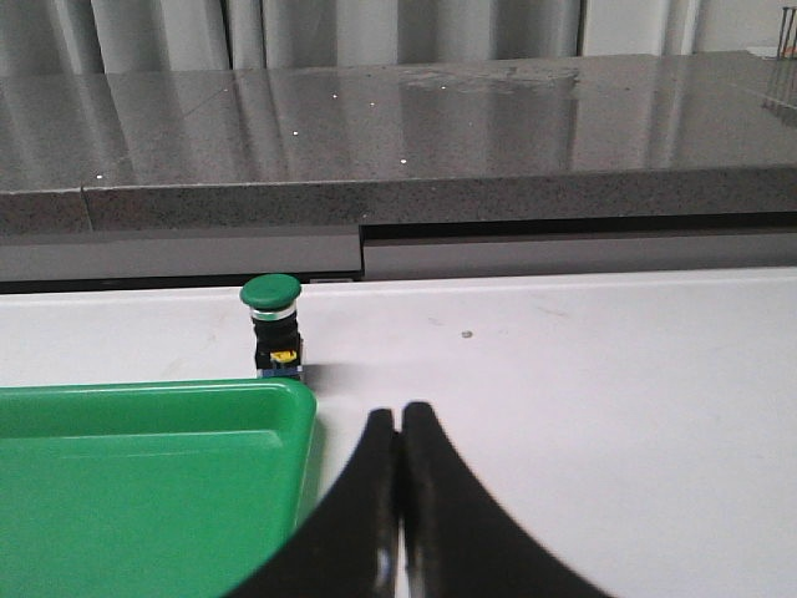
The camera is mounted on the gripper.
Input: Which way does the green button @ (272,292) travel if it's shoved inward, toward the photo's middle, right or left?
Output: right
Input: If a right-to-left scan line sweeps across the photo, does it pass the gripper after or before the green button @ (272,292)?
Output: before
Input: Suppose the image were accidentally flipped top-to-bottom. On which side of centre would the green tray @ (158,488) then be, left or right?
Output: left
